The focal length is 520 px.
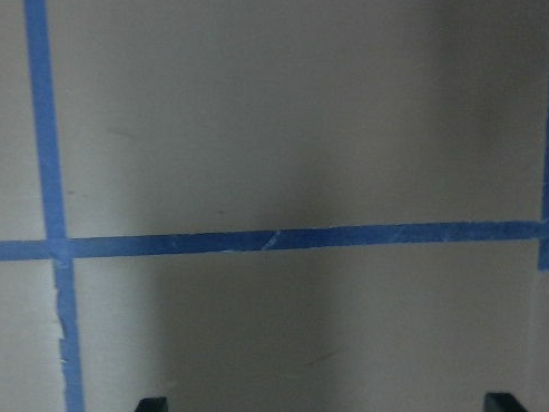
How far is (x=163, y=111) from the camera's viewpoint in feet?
0.811

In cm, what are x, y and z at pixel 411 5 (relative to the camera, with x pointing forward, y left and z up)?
(24.2, -6.4, 9.3)

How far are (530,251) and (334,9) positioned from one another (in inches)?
6.06

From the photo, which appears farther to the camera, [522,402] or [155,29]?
[522,402]

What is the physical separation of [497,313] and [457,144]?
0.090 meters

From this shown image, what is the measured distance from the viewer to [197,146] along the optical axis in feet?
0.820

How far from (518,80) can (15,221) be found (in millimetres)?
253

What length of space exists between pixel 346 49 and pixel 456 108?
0.060 meters

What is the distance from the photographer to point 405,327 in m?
0.264

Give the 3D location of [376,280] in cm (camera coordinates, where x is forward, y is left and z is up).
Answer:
(26.0, -5.2, -3.8)

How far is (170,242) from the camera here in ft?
0.840

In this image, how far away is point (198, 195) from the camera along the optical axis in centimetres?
25.3

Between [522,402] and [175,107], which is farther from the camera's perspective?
[522,402]

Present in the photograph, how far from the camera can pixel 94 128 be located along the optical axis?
24.8 cm

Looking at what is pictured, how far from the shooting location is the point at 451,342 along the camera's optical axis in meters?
0.266

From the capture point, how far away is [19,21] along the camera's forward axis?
0.791ft

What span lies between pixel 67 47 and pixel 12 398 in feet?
0.588

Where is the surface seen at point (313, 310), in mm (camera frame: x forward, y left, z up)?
(262, -20, -53)

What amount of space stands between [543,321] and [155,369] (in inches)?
8.00

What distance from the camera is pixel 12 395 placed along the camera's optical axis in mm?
266
